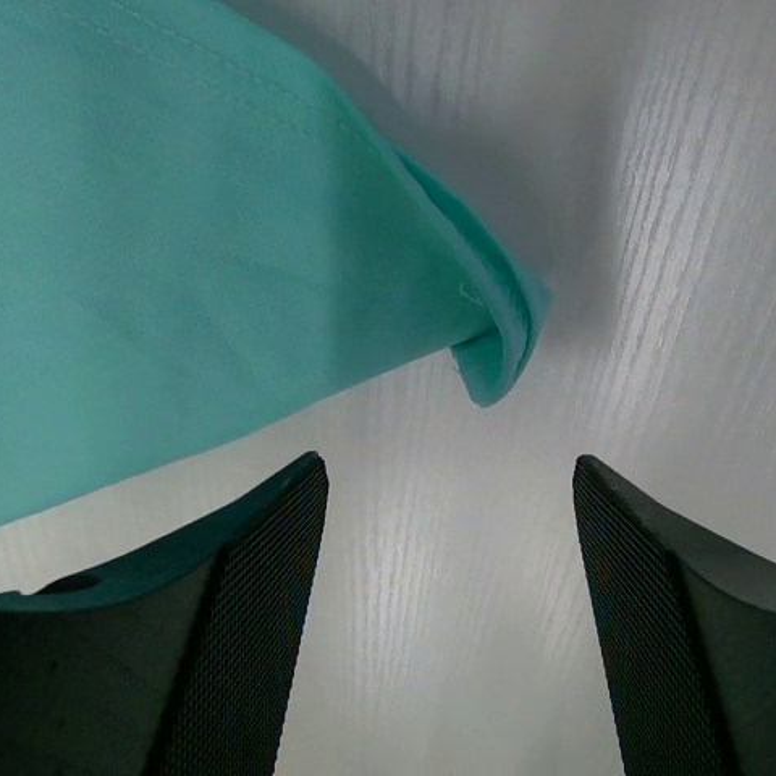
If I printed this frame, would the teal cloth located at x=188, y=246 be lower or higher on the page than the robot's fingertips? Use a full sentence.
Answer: The teal cloth located at x=188, y=246 is higher in the frame.
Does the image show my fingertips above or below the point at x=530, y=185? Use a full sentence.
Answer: In the image, the fingertips are below the point at x=530, y=185.
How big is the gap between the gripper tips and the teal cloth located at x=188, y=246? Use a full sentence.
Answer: The teal cloth located at x=188, y=246 is located 3.3 in from the end effector's fingertips.
